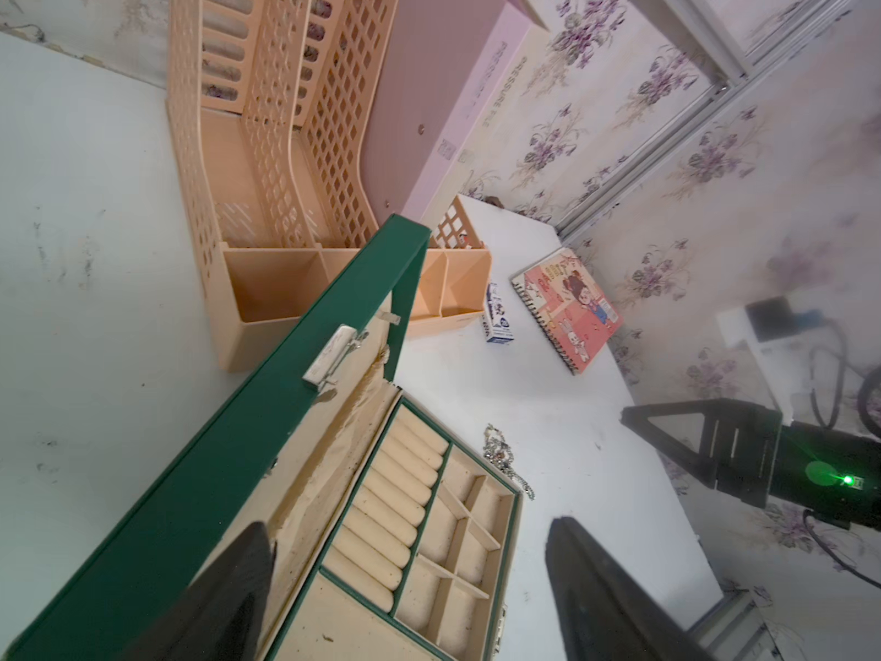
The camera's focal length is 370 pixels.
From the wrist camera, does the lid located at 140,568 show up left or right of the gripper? left
